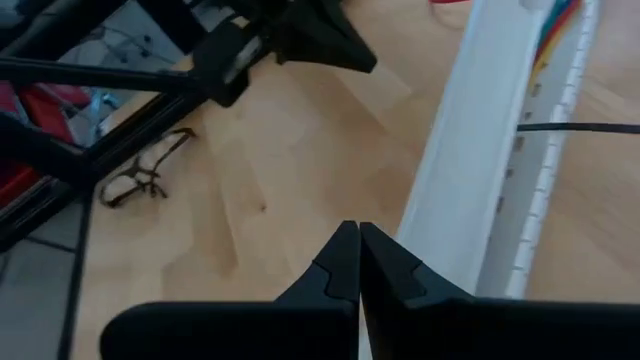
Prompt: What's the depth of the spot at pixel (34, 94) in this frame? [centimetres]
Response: It's 187.0 centimetres away.

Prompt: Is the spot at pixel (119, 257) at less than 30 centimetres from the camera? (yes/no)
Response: no

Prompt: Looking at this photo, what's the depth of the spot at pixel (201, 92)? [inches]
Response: 18.1 inches from the camera.

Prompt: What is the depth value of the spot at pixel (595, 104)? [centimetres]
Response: The camera is 23.1 centimetres from the spot at pixel (595, 104).

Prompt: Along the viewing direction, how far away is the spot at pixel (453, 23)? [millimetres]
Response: Maybe 350 millimetres.

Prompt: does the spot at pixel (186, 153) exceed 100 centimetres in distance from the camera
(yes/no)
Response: no

